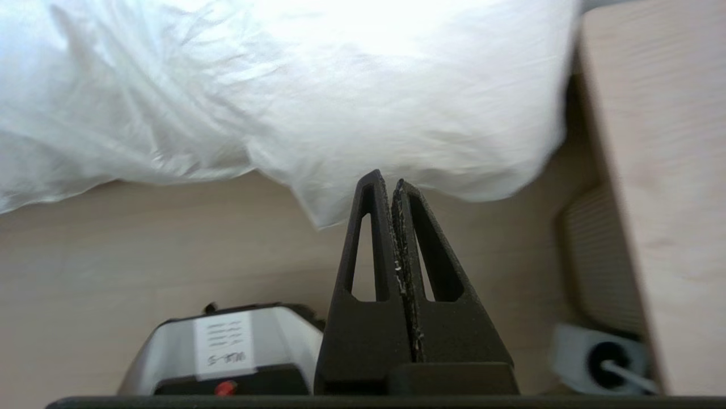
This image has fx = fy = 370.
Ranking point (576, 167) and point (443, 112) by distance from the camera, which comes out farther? point (576, 167)
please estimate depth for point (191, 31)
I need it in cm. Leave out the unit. 35.8
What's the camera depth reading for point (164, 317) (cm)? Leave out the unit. 90.9
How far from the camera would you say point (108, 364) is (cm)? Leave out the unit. 90.8
